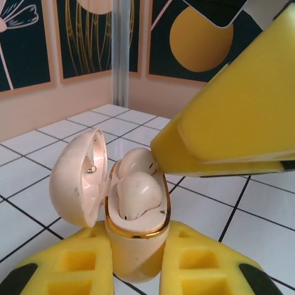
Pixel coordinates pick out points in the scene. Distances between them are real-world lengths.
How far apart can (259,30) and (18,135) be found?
633 millimetres

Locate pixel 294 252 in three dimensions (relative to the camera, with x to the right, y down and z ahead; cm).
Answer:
(18.5, 13.2, 31.8)

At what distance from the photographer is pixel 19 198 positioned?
14.54 inches

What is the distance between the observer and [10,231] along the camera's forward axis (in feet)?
1.012

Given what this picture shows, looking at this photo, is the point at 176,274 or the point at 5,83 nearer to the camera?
the point at 176,274

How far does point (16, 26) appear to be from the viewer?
49.8 cm

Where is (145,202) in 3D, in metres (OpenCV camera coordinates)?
(-0.001, 0.017, 0.076)

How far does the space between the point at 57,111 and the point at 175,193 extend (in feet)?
1.389

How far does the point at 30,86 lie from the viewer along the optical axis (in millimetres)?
563

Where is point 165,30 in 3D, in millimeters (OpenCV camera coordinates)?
(50, -344, 714)

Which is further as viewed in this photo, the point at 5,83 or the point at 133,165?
the point at 5,83

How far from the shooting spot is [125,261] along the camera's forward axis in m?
0.077

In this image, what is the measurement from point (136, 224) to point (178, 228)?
0.017 meters

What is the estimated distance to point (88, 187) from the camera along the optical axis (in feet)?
0.282

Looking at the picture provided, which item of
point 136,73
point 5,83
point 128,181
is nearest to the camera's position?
point 128,181

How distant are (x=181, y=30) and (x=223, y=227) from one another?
55.9 centimetres

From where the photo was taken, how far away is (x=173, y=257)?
6.7 centimetres

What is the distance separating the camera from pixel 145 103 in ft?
2.728

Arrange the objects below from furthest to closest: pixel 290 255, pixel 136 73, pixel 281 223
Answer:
1. pixel 136 73
2. pixel 281 223
3. pixel 290 255

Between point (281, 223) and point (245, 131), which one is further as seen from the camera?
point (281, 223)

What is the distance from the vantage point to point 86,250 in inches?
2.67

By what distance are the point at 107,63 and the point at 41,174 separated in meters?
0.481

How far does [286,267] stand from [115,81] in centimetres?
70.3
